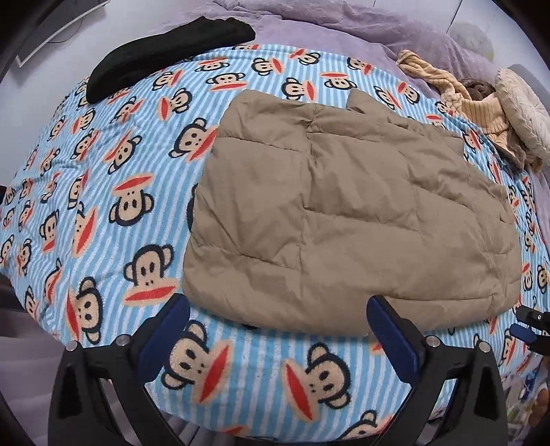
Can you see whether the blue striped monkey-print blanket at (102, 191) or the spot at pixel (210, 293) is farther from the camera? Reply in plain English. The more distant is the blue striped monkey-print blanket at (102, 191).
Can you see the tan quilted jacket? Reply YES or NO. YES.
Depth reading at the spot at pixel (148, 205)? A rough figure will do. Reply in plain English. Roughly 24 centimetres.
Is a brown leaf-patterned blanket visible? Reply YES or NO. NO.
